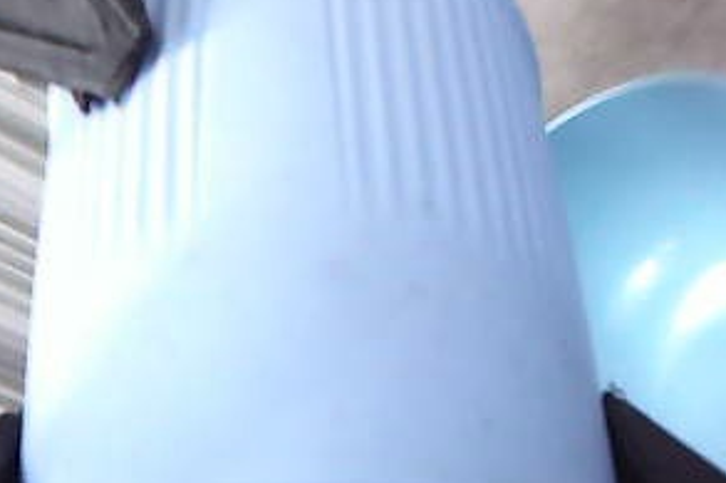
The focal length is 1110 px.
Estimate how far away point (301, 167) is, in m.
0.103
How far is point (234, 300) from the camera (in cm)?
9.3
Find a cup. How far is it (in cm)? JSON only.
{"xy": [291, 330], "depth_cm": 9.1}
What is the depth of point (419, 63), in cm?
11.7
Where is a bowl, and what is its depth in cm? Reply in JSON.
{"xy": [712, 281], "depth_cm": 26.8}
